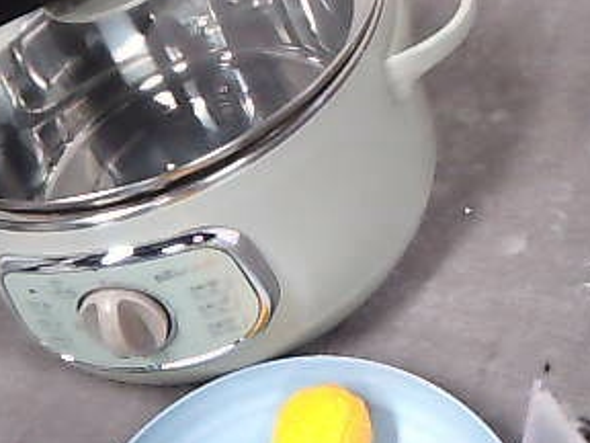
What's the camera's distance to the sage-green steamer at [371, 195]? 40.9 centimetres
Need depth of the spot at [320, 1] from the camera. 48.1 centimetres
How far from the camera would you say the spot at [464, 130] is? 52.6 centimetres
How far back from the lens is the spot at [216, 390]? 42.6 centimetres
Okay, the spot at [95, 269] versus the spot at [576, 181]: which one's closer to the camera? The spot at [95, 269]
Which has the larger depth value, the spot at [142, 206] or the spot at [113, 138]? The spot at [113, 138]
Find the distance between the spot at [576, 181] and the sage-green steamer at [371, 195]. 12.8 centimetres
